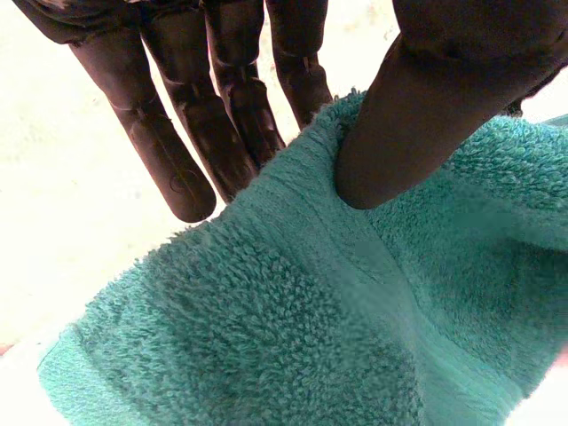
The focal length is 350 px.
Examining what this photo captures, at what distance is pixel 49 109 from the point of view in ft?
1.762

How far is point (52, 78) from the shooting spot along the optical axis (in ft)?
1.738

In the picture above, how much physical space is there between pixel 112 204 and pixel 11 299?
22.3 centimetres

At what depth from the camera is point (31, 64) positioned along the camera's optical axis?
0.515 m

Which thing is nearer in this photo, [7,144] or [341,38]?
[7,144]

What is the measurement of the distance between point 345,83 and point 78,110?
1.682 feet

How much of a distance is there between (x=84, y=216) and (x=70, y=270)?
0.100 metres

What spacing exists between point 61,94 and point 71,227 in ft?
0.707

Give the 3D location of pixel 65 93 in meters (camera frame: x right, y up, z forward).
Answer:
(-0.344, 0.192, 0.541)

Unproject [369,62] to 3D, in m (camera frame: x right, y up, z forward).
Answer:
(0.186, 0.336, 0.760)

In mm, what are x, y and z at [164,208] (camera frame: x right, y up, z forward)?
(-223, 15, 645)

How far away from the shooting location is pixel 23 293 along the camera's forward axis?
1.898 feet

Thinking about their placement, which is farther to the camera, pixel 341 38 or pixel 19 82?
pixel 341 38

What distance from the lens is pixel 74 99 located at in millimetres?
548

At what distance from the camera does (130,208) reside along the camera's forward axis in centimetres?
62.0

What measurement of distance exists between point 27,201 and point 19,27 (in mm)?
258

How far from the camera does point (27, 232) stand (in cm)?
56.2

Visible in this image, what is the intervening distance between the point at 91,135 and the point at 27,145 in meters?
0.092

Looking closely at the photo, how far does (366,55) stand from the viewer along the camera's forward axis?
75.3 cm

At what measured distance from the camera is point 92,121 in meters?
0.565
